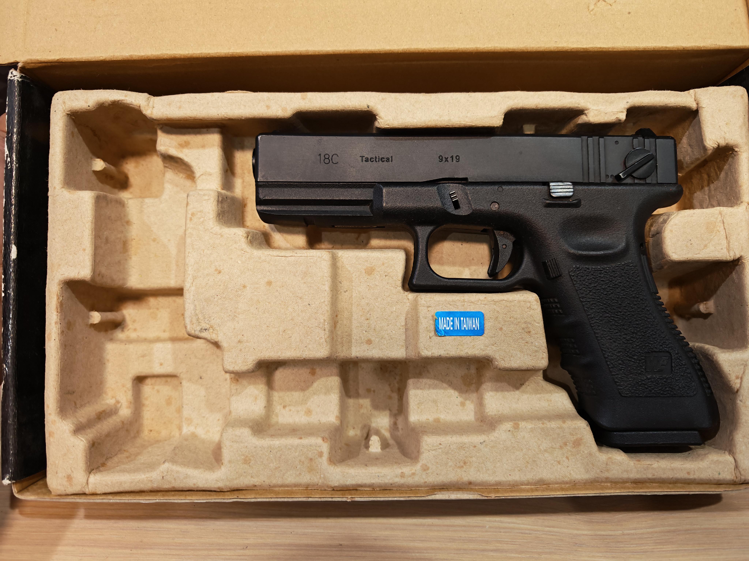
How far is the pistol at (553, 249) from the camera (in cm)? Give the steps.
Edges: (255, 191), (683, 191)
True size ≈ 19.3 cm
Apparent size = 683 − 255 = 428 px
Focal length ≈ 520 px
Depth = focal length × true size / apparent size = 520 × 19.3 / 428 = 23.4 cm
